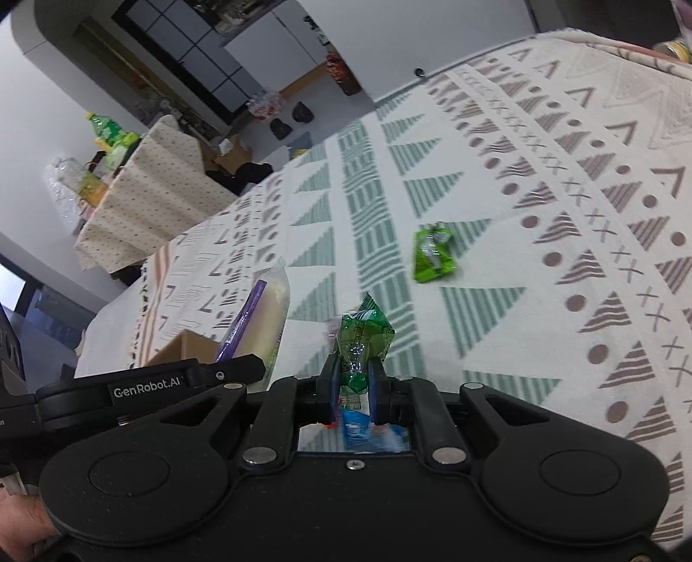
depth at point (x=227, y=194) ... 969 mm
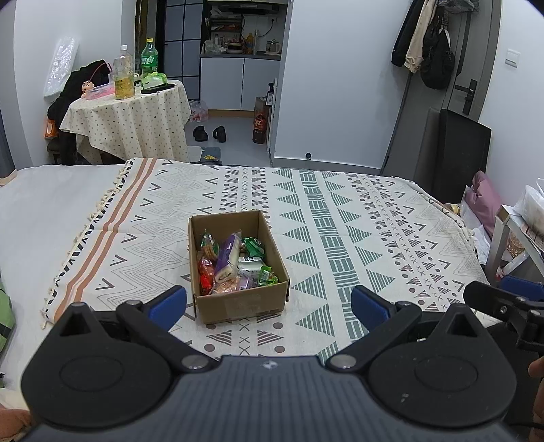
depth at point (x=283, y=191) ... 802 mm
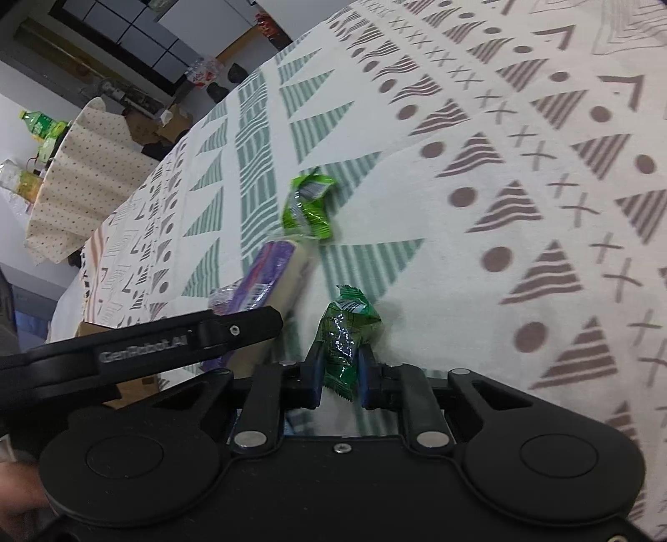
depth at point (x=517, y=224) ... 151 mm
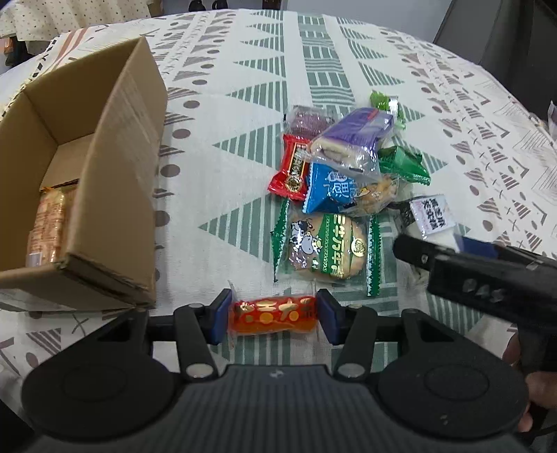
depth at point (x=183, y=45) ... 328 mm
